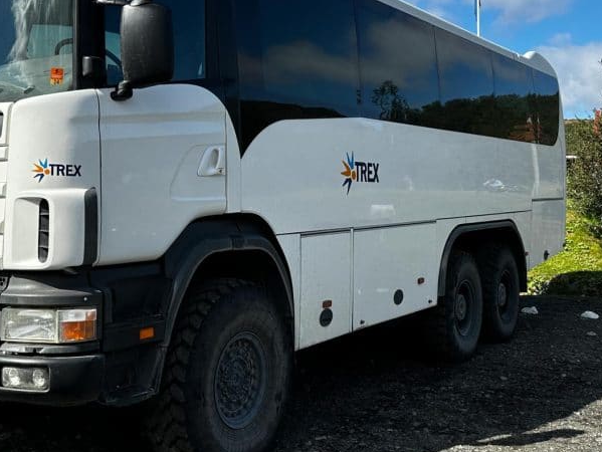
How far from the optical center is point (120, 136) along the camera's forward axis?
3.81 metres

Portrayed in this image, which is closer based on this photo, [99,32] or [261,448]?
[99,32]

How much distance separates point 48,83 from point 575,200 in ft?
42.3

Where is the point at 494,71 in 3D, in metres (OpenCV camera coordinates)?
(2.31, -1.85, 9.00)

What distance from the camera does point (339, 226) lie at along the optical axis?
5611 mm

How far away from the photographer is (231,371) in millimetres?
4588

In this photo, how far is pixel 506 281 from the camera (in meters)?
9.21

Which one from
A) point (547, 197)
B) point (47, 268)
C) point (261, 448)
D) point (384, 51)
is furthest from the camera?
point (547, 197)

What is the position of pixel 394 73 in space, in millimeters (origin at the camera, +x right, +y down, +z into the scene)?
(829, -1360, 6656)

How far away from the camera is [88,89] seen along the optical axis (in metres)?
3.69

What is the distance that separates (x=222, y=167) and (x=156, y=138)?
0.55 meters

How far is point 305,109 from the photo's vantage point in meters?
5.29

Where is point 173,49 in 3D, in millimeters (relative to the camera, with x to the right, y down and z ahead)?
(-673, -930, 3858)

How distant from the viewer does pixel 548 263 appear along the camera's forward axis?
48.4 ft

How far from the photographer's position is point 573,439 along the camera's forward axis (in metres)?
5.45

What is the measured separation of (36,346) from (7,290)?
325 millimetres

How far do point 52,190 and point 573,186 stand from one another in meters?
13.0

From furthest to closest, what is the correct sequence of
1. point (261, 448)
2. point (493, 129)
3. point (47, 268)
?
point (493, 129), point (261, 448), point (47, 268)

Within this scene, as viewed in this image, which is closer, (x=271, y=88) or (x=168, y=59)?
(x=168, y=59)

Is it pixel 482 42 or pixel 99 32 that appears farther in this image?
pixel 482 42

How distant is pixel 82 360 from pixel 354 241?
2706 mm

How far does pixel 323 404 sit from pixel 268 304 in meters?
1.77

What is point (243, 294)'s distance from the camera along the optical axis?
456cm
